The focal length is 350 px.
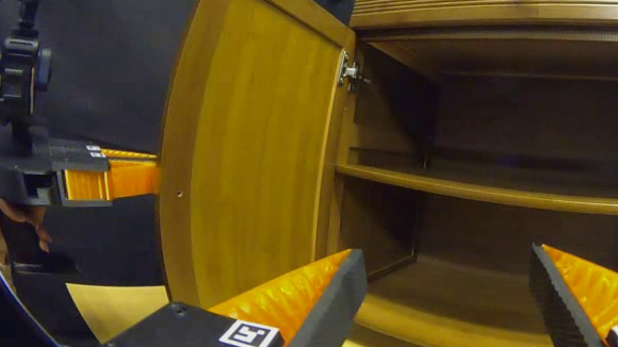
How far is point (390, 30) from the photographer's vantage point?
486 mm

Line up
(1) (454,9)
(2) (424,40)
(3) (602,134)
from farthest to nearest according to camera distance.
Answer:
(3) (602,134) > (2) (424,40) > (1) (454,9)

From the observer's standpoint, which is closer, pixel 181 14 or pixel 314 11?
pixel 314 11

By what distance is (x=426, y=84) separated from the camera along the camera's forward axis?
2.500 feet

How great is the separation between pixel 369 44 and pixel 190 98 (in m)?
0.364

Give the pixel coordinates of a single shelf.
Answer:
[533,192]

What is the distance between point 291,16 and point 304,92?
121 millimetres

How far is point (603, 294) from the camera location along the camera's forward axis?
0.252 feet

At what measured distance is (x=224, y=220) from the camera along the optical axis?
420 millimetres

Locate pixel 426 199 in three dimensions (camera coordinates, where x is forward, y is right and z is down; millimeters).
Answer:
(895, 313, 86)

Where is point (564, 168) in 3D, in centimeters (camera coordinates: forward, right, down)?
(62.6, 56.9, 1.4)

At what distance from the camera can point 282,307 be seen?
114 mm

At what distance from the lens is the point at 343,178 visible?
0.602 m

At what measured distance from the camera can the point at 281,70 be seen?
431mm

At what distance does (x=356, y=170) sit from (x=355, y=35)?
253mm

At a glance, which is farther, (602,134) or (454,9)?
(602,134)

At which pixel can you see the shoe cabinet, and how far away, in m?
(543, 26), 0.318 m

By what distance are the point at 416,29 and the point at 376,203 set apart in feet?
1.316

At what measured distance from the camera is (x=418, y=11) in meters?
0.430
